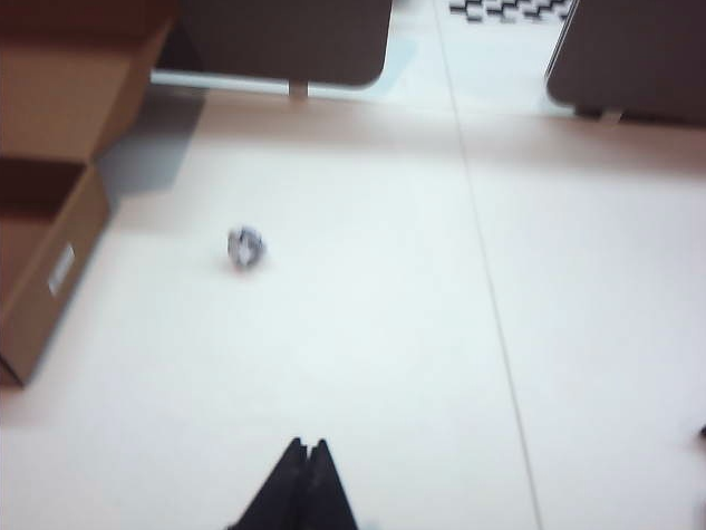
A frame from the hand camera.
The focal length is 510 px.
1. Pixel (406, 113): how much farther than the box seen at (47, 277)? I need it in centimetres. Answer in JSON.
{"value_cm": 26.8}
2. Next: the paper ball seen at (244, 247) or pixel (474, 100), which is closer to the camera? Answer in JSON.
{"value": "paper ball seen at (244, 247)"}
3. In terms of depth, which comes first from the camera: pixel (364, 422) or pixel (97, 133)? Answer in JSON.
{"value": "pixel (364, 422)"}
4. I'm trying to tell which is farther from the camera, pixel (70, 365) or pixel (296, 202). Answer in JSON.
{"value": "pixel (296, 202)"}
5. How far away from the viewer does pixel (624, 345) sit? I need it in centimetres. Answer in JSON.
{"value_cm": 43.1}
